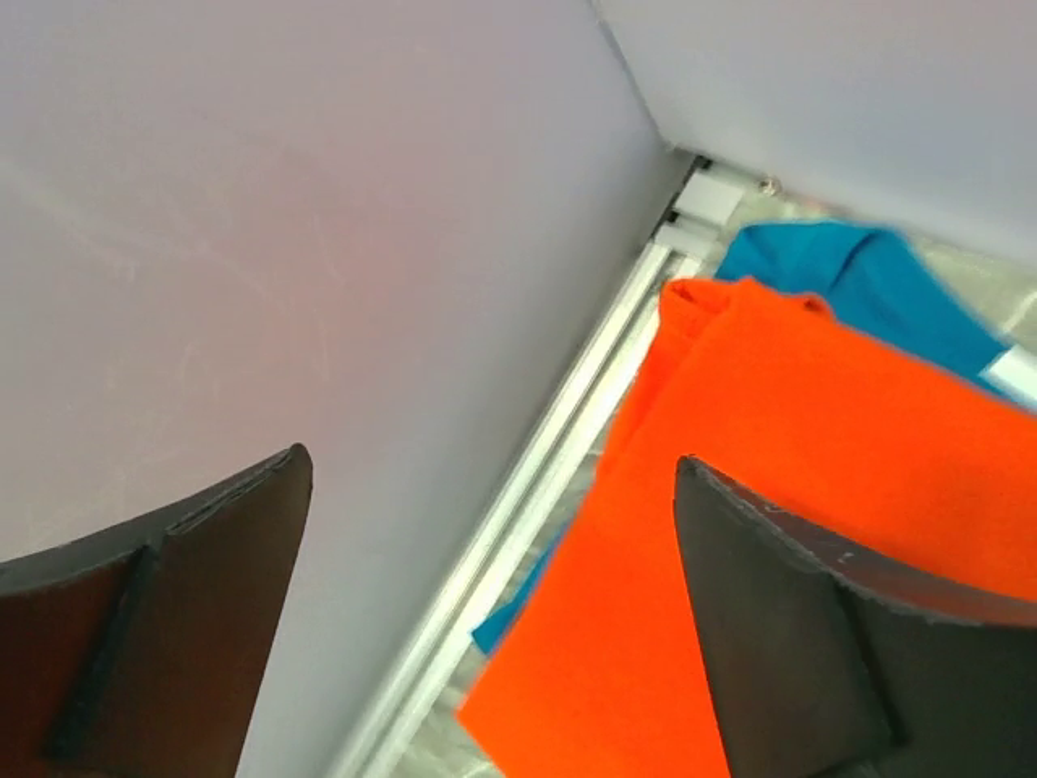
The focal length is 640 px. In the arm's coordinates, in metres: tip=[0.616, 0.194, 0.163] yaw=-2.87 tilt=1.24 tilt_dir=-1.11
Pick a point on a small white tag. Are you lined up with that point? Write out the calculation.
Small white tag: at (1013, 371)
Going straight down, the gripper lands at: (629, 515)
Offset right in the image ≈ 0.126 m
Offset up in the image ≈ 0.043 m
Image right, in the arm's axes = (cos(yaw), sin(yaw)) = (cos(-2.87), sin(-2.87)) = (-0.963, -0.268)
Image up, in the arm's axes = (-sin(yaw), cos(yaw)) = (0.268, -0.963)
Move = offset right × image right + offset up × image up = 0.126 × (-0.963, -0.268) + 0.043 × (0.268, -0.963) = (-0.110, -0.075) m
Goal = tip + move = (0.616, 0.194) + (-0.110, -0.075) = (0.506, 0.119) m
Length of the move = √((-0.110)² + (-0.075)²) = 0.133 m
Lined up (within 0.02 m)? 0.133 ≥ 0.02, so no
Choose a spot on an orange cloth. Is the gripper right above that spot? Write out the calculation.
Orange cloth: at (848, 430)
Going straight down, the gripper lands at: (629, 515)
Offset right in the image ≈ 0.075 m
Offset up in the image ≈ 0.025 m
Image right, in the arm's axes = (cos(yaw), sin(yaw)) = (cos(-2.87), sin(-2.87)) = (-0.963, -0.268)
Image up, in the arm's axes = (-sin(yaw), cos(yaw)) = (0.268, -0.963)
Move = offset right × image right + offset up × image up = 0.075 × (-0.963, -0.268) + 0.025 × (0.268, -0.963) = (-0.066, -0.044) m
Goal = tip + move = (0.616, 0.194) + (-0.066, -0.044) = (0.550, 0.150) m
Length of the move = √((-0.066)² + (-0.044)²) = 0.079 m
Lined up (within 0.02 m)? 0.079 ≥ 0.02, so no
